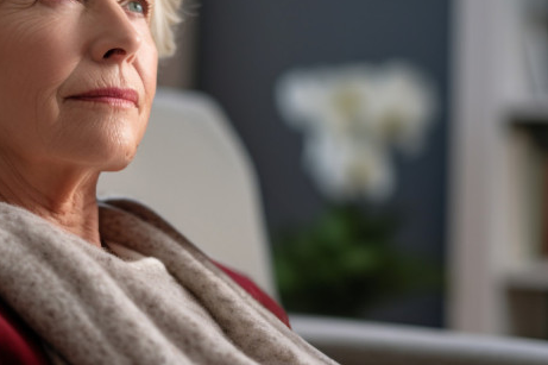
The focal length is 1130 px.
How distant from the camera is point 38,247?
1.03m

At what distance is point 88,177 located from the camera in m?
1.24

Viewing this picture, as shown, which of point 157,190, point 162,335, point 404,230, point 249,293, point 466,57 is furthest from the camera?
point 404,230

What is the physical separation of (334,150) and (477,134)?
427 millimetres

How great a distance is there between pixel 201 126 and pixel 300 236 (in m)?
1.20

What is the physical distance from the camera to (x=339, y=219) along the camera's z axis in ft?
9.77

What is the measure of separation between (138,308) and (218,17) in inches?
100.0

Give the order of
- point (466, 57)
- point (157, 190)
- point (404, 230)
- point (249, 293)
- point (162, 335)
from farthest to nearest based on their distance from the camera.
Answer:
point (404, 230) → point (466, 57) → point (157, 190) → point (249, 293) → point (162, 335)

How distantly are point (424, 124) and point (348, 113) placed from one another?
46 cm

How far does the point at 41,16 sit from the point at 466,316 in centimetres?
179

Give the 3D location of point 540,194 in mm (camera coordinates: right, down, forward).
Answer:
(663, 29, 2880)

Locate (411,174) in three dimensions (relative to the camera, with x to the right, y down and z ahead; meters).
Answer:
(0.40, -0.02, 3.36)

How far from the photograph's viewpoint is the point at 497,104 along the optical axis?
8.76 ft

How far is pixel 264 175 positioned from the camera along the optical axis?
348 centimetres

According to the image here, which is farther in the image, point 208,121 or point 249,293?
point 208,121

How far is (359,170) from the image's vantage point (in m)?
2.96

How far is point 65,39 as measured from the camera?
1129 millimetres

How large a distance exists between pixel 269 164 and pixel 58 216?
2.25 meters

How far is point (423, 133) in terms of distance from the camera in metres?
3.33

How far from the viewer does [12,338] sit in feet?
3.20

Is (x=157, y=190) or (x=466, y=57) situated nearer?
(x=157, y=190)

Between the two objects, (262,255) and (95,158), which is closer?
(95,158)

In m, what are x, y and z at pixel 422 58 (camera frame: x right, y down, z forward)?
(0.43, -0.36, 3.33)
